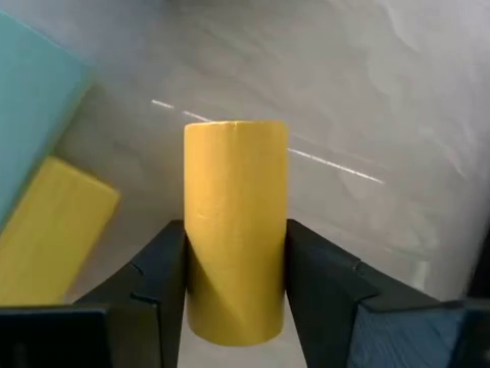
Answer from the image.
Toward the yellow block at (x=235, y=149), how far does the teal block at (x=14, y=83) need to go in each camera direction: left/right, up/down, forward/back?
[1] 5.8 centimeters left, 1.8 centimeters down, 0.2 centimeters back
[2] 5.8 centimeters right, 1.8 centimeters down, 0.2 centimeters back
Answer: 2
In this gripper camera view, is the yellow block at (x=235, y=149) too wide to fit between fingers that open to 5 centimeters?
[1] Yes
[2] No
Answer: 2
